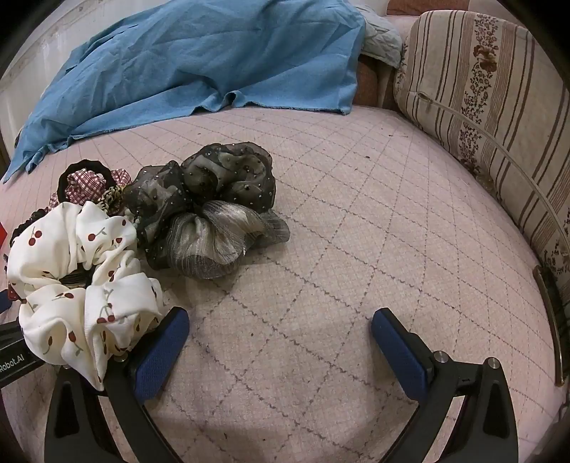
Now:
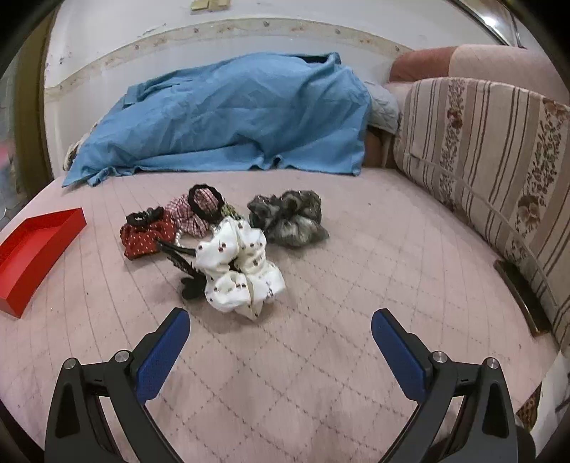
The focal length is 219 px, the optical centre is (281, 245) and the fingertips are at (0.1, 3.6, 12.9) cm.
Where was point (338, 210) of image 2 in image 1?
[317, 168]
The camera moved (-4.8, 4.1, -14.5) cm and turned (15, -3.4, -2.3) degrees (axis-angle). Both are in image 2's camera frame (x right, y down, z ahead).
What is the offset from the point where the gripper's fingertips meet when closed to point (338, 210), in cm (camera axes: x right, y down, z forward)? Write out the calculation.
Same point in image 1: (317, 168)
Lens distortion: small
Corrected for the turn = (317, 168) rotated by (-15, 3.4, 2.3) degrees = (330, 229)
Disparity in y = 229 − 210 = 19 px
Pixels from centre = 229 − 245 = -16 px
Depth = (focal length × move down − pixels from centre × move ahead) / disparity = (219 × 4.1 − (-16) × (-14.5)) / 19 = (897.9 − 232) / 19 = 665.9 / 19 = 35.0 cm
Right of the camera ≈ 9.5 cm
Down from the camera ≈ -5.8 cm
From the fingertips = (right, down, depth) − fingertips = (9.5, -5.8, 35.0) − (0.1, 3.6, 12.9) = (9.4, -9.4, 22.1) cm
Would closing now pinch that exact spot? no
